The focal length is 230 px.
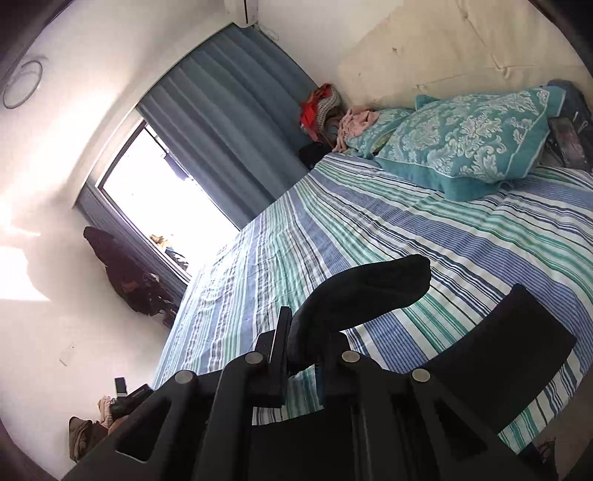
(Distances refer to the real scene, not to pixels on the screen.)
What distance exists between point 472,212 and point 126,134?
3231mm

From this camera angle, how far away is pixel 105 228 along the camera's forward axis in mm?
1995

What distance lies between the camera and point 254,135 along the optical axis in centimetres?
201.2

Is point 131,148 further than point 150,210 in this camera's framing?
No

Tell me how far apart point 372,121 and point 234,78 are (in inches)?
70.49

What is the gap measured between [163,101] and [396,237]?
2.677 meters

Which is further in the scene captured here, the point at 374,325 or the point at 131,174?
the point at 131,174

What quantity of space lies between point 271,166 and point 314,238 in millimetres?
1633

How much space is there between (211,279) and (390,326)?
46.22 inches

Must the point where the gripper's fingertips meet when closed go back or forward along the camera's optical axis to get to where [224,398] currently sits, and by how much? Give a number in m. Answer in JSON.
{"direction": "back", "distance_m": 0.073}

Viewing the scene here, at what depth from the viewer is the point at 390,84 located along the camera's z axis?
2.627ft

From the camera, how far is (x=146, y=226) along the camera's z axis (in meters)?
2.754

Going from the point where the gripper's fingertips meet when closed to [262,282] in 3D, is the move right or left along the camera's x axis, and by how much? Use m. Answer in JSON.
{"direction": "left", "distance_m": 0.137}

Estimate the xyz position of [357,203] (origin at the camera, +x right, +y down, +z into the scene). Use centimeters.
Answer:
(19.6, -17.5, 74.8)

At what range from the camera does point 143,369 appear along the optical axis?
1.751 metres

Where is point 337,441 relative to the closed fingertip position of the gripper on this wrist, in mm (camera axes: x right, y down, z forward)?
(48, 210, 94)

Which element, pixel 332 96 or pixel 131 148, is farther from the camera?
pixel 131 148

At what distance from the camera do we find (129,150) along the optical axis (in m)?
2.256

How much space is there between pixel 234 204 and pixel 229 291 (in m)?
1.620

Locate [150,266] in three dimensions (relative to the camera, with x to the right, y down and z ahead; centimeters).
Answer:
(-188.2, 14.2, 243.3)

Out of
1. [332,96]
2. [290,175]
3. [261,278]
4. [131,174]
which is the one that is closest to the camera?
[261,278]

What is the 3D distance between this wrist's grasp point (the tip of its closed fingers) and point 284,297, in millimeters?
509

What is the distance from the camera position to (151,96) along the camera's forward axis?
166.8 cm

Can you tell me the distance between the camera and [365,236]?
581 mm

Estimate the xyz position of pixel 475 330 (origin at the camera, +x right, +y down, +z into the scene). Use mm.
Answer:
(219, 95, 211)

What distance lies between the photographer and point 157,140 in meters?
2.274

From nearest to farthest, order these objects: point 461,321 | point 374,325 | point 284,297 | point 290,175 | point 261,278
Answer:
point 461,321
point 374,325
point 284,297
point 261,278
point 290,175
